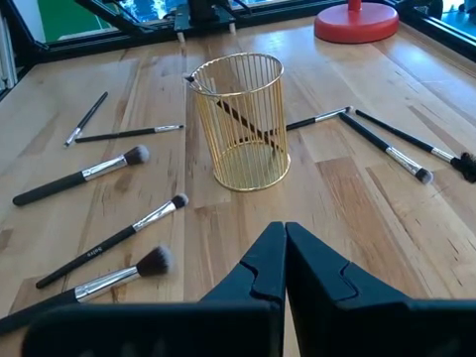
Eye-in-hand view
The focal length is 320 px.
**Between saying the larger dark-bristled brush @ (x=136, y=157) is on the photo's right and saying it is on the photo's left, which is accurate, the first or the second?**
the second

**Nudging the larger dark-bristled brush @ (x=136, y=157) sideways with fingers on its left side in the camera's view: away from the gripper or toward the gripper?**
toward the gripper

